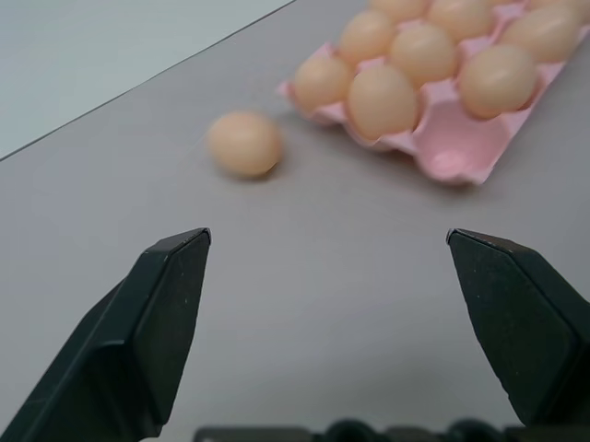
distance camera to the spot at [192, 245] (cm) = 9
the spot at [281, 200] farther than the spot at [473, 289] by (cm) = 12
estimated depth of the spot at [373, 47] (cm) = 23
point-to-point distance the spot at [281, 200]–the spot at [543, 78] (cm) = 16
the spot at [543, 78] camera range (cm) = 20
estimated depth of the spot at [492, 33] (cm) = 24
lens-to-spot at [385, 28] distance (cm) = 23
